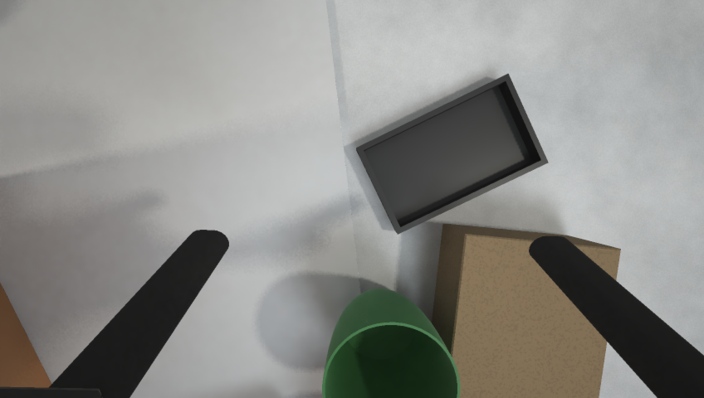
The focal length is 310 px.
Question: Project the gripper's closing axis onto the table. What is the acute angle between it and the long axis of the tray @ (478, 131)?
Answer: 27°.

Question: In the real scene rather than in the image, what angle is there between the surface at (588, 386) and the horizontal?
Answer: 0°.

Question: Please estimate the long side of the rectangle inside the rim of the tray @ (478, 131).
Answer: 99 mm.

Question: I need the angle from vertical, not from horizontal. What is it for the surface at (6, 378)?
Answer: 0°.

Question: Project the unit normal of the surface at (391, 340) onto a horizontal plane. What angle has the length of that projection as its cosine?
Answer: 90°.

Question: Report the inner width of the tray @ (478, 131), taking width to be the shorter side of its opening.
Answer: 55 mm.

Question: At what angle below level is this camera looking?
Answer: 87°.

